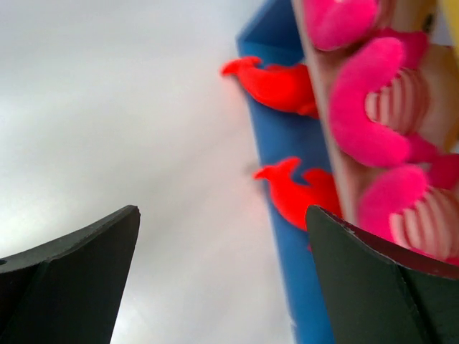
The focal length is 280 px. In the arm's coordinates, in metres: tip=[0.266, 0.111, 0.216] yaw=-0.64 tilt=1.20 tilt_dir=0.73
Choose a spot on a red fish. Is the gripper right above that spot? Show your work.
Red fish: at (282, 87)
Where the gripper would land: (142, 235)
Gap right in the picture ≈ 0.160 m
Gap up in the picture ≈ 0.202 m
Picture right, in the arm's axes = (cos(yaw), sin(yaw)) = (cos(-0.64), sin(-0.64)) = (0.802, -0.597)
Picture up, in the arm's axes = (-sin(yaw), cos(yaw)) = (0.597, 0.802)
Move = gap right × picture right + gap up × picture up = 0.160 × (0.802, -0.597) + 0.202 × (0.597, 0.802) = (0.249, 0.066) m
Goal = tip + move = (0.266, 0.111) + (0.249, 0.066) = (0.515, 0.177) m
Distance to move = √(0.249² + 0.066²) = 0.258 m
Lined up (within 0.02 m)? 0.258 ≥ 0.02, so no
